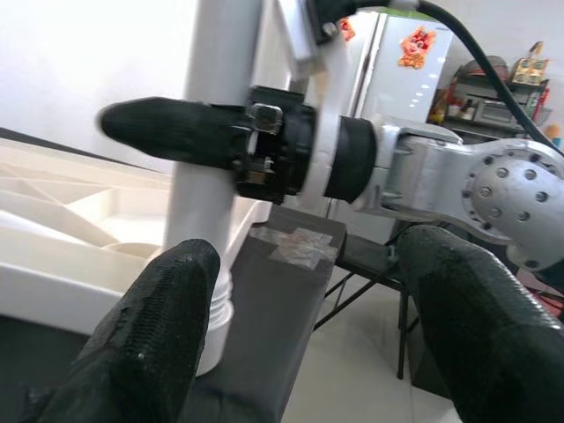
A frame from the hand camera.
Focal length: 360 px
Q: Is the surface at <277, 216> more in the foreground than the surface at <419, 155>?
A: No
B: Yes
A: A
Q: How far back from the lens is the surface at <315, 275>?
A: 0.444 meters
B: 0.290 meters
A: A
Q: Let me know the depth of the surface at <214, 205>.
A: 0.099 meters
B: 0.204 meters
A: B
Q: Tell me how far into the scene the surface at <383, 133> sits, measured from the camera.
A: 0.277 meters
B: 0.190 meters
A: B
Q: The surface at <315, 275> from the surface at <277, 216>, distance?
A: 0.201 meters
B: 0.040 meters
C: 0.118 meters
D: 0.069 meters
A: A
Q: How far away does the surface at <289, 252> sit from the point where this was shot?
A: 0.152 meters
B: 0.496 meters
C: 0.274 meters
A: B
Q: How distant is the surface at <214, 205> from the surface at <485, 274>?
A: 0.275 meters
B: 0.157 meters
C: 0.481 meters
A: B
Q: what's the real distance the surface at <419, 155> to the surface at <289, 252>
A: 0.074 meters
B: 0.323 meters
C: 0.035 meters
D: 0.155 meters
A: B
